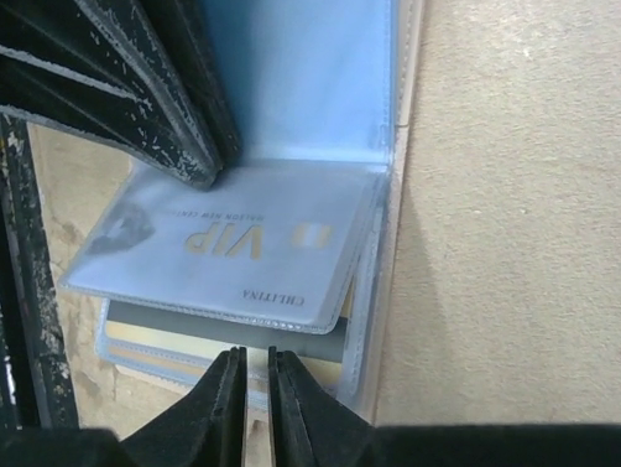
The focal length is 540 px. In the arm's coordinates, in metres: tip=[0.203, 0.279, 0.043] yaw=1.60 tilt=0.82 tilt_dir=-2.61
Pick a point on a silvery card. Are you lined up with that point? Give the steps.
Silvery card: pixel (238, 252)
Going straight down, the gripper lands at: (306, 355)
Error right in the picture ≈ -0.009 m
Error up in the picture ≈ 0.035 m
Picture right, in the arm's axes = (cos(yaw), sin(yaw)) = (cos(1.60), sin(1.60)) = (-0.029, 1.000)
Picture up, in the arm's axes = (-sin(yaw), cos(yaw)) = (-1.000, -0.029)
Move = error right × picture right + error up × picture up = -0.009 × (-0.029, 1.000) + 0.035 × (-1.000, -0.029) = (-0.035, -0.010) m
Goal = tip + move = (0.203, 0.279) + (-0.035, -0.010) = (0.168, 0.269) m
Distance to move = √((-0.035)² + (-0.010)²) = 0.036 m
Lined up (within 0.02 m)? 0.036 ≥ 0.02, so no
